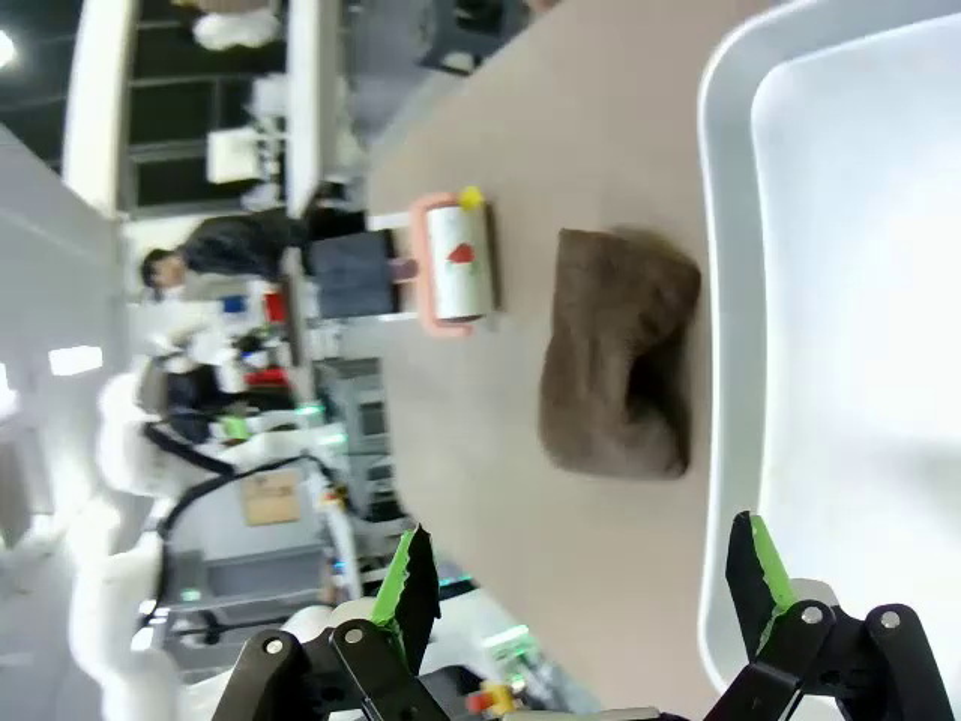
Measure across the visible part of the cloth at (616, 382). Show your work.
Real size: about 16.3 cm
Opposite edges: (610, 476), (627, 230)
Size in pixels = sqrt((627 - 610)^2 + (476 - 230)^2) = 247 px
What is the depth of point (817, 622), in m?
0.067
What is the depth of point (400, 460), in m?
0.913
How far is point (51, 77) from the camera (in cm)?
376.1
